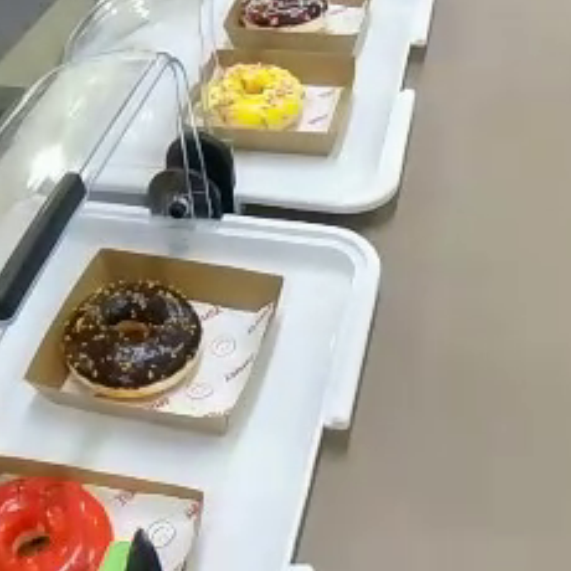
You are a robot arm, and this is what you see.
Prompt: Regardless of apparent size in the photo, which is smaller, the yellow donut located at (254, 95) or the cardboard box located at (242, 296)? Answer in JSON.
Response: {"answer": "yellow donut"}

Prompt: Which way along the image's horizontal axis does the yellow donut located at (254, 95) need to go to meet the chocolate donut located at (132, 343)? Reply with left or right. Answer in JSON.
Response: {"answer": "left"}

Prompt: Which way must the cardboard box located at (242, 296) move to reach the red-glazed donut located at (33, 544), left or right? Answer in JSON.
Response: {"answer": "left"}

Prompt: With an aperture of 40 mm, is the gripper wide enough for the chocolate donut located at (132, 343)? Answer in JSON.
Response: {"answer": false}

